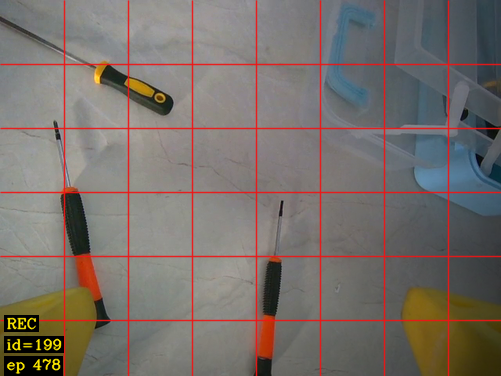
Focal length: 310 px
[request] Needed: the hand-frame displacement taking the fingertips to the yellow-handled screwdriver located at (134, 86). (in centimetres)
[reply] Shift 8.6cm to the left, 4.0cm up and 17.7cm forward.
